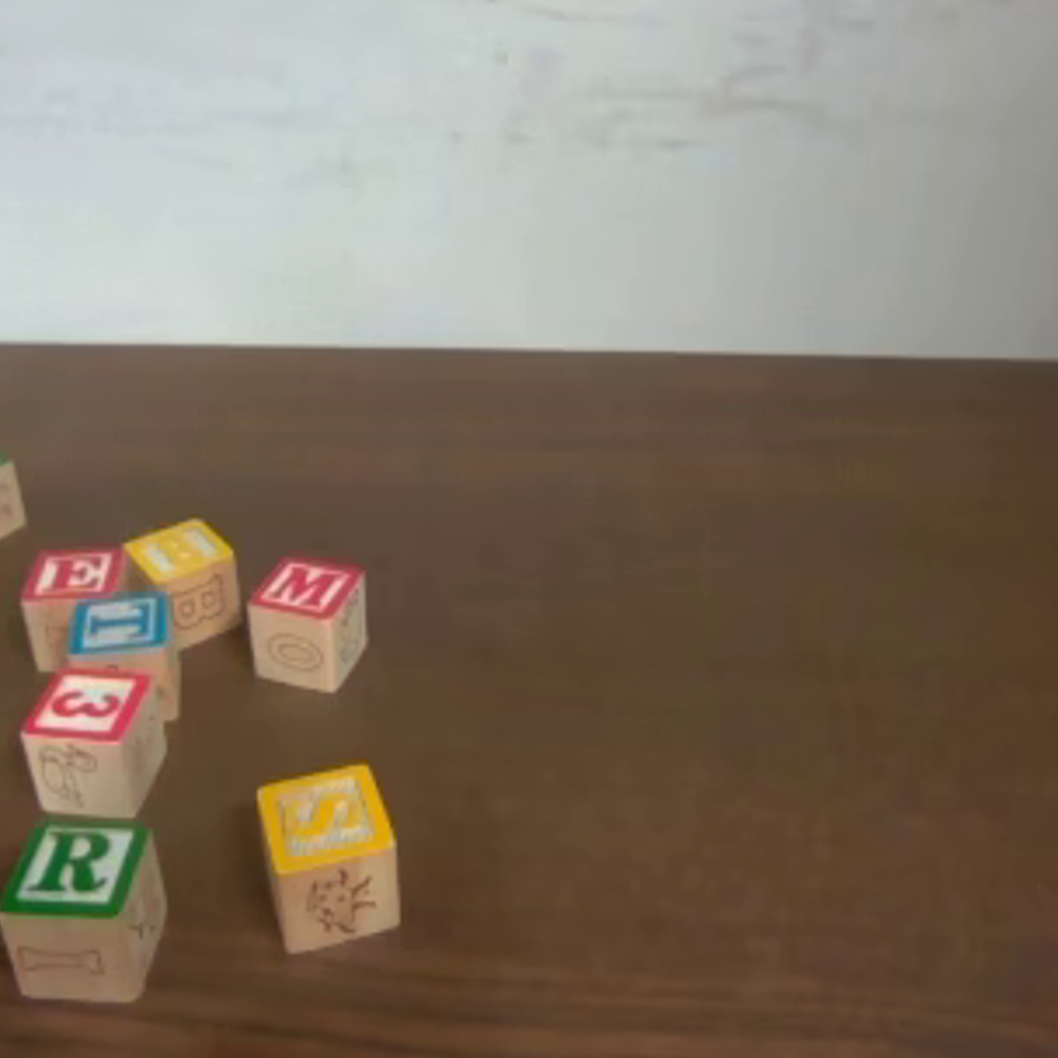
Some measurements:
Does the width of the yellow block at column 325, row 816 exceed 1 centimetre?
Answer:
Yes.
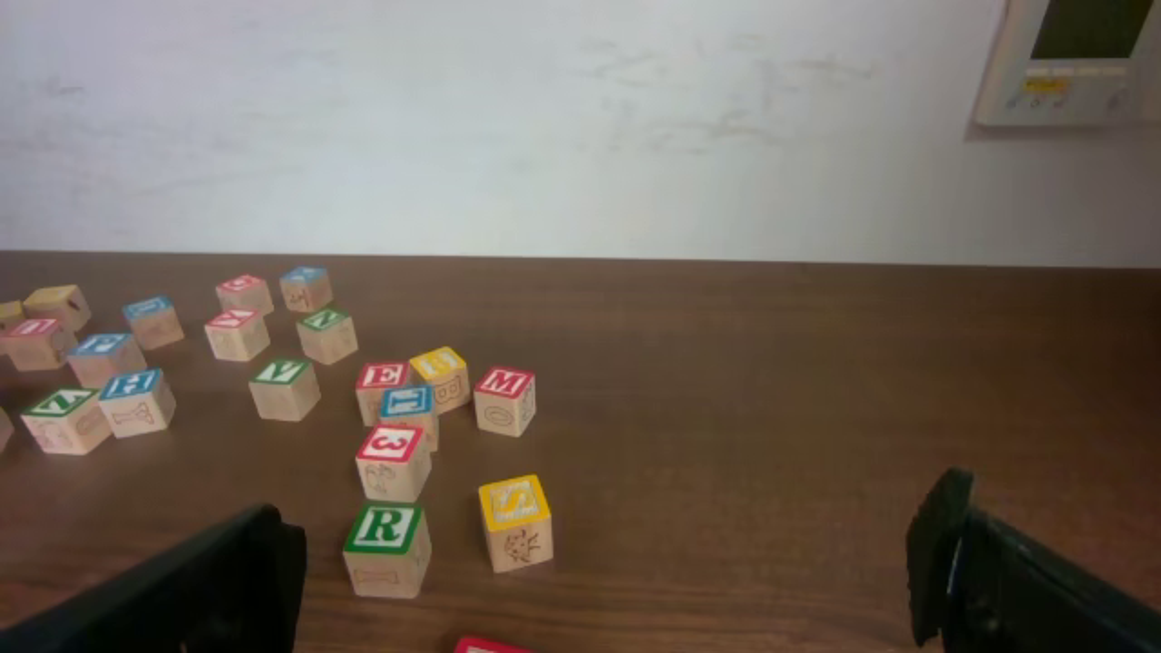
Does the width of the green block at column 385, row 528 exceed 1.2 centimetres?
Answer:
Yes.
